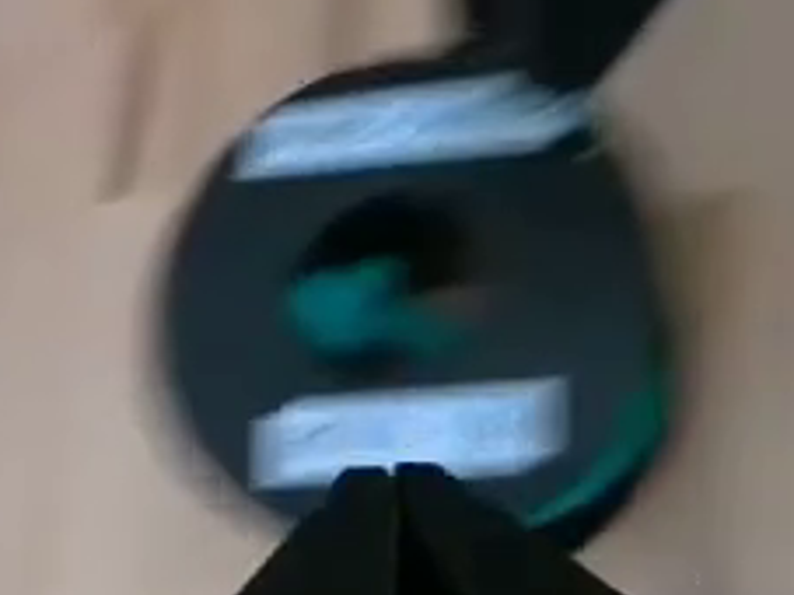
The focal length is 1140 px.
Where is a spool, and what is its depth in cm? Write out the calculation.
Position in the image: (407, 285)
Edges: (167, 269), (658, 317)
Apparent size = √((658 − 167)² + (317 − 269)²) = 493 px
Real size ≈ 6.4 cm
Distance from the camera = focal length × real size ÷ apparent size = 1140 × 6.4 ÷ 493 = 14.8 cm
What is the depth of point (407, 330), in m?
0.14
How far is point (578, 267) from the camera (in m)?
0.14
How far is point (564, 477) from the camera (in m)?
0.13
